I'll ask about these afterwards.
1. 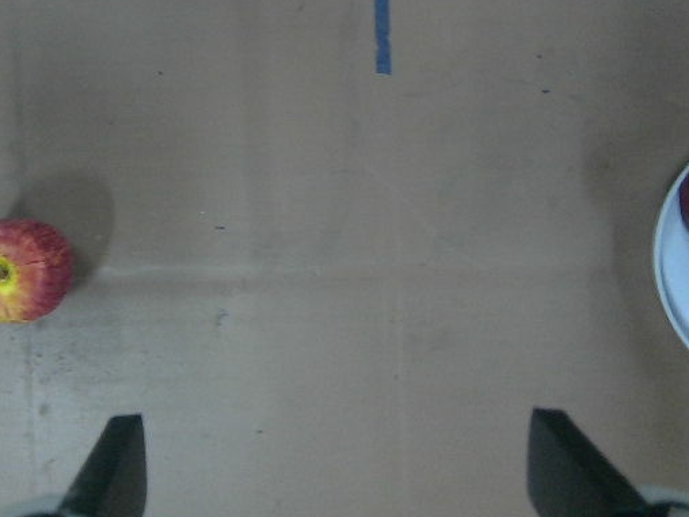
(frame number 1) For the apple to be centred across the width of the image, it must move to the right.
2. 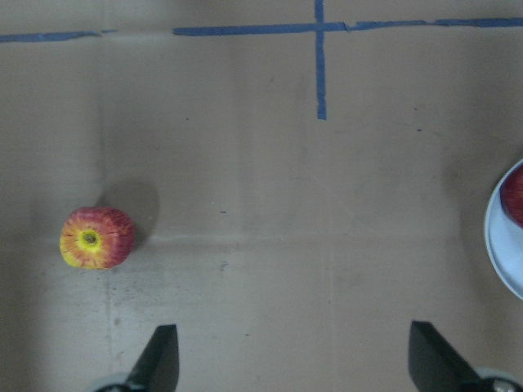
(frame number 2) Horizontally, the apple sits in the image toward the left.
